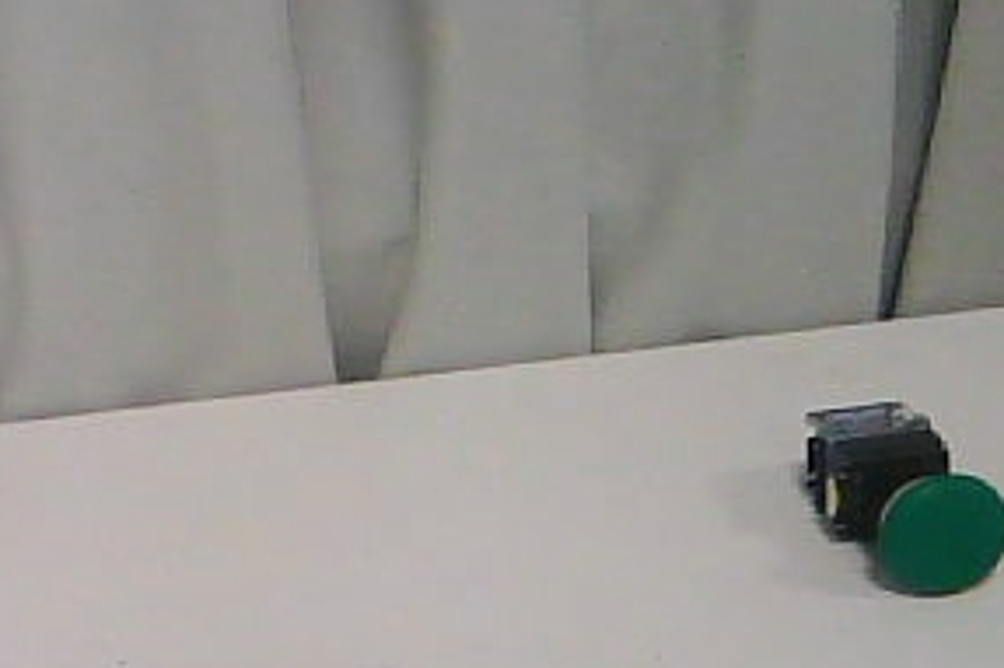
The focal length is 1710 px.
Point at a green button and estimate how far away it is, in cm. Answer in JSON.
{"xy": [946, 522], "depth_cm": 50.2}
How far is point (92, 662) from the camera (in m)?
0.52
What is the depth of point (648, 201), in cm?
66.4
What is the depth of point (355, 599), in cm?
53.9
